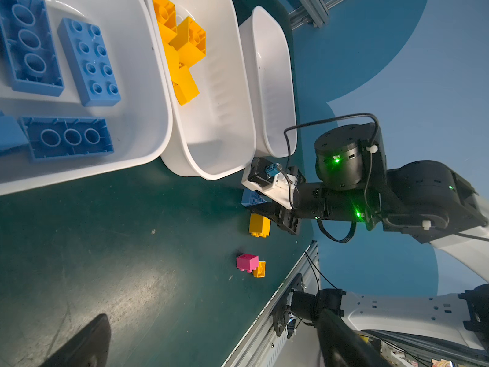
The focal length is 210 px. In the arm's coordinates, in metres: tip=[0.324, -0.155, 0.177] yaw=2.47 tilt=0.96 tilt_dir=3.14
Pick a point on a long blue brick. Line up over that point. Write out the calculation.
Long blue brick: at (80, 36)
Where the gripper would land: (86, 261)
Error right in the image ≈ -0.020 m
Error up in the image ≈ 0.195 m
Image right, in the arm's axes = (cos(yaw), sin(yaw)) = (cos(2.47), sin(2.47)) = (-0.783, 0.622)
Image up, in the arm's axes = (-sin(yaw), cos(yaw)) = (-0.622, -0.783)
Move = error right · image right + error up · image up = -0.020 · (-0.783, 0.622) + 0.195 · (-0.622, -0.783) = (-0.106, -0.165) m
New position = tip + move = (0.324, -0.155) + (-0.106, -0.165) = (0.218, -0.320) m
Distance to move = √((-0.106)² + (-0.165)²) = 0.196 m
Lined up before moving (within 0.02 m)? 0.196 ≥ 0.02, so no
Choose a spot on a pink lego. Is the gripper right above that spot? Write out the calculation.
Pink lego: at (247, 261)
Where the gripper would land: (86, 261)
Error right in the image ≈ 0.259 m
Error up in the image ≈ -0.040 m
Image right, in the arm's axes = (cos(yaw), sin(yaw)) = (cos(2.47), sin(2.47)) = (-0.783, 0.622)
Image up, in the arm's axes = (-sin(yaw), cos(yaw)) = (-0.622, -0.783)
Move = error right · image right + error up · image up = 0.259 · (-0.783, 0.622) + (-0.040) · (-0.622, -0.783) = (-0.178, 0.192) m
New position = tip + move = (0.324, -0.155) + (-0.178, 0.192) = (0.146, 0.037) m
Distance to move = √((-0.178)² + 0.192²) = 0.262 m
Lined up (within 0.02 m)? 0.262 ≥ 0.02, so no
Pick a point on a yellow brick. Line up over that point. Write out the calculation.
Yellow brick: at (188, 42)
Where the gripper would land: (86, 261)
Error right in the image ≈ 0.086 m
Error up in the image ≈ 0.238 m
Image right, in the arm's axes = (cos(yaw), sin(yaw)) = (cos(2.47), sin(2.47)) = (-0.783, 0.622)
Image up, in the arm's axes = (-sin(yaw), cos(yaw)) = (-0.622, -0.783)
Move = error right · image right + error up · image up = 0.086 · (-0.783, 0.622) + 0.238 · (-0.622, -0.783) = (-0.215, -0.133) m
New position = tip + move = (0.324, -0.155) + (-0.215, -0.133) = (0.109, -0.288) m
Distance to move = √((-0.215)² + (-0.133)²) = 0.253 m
Lined up before moving (within 0.02 m)? 0.253 ≥ 0.02, so no
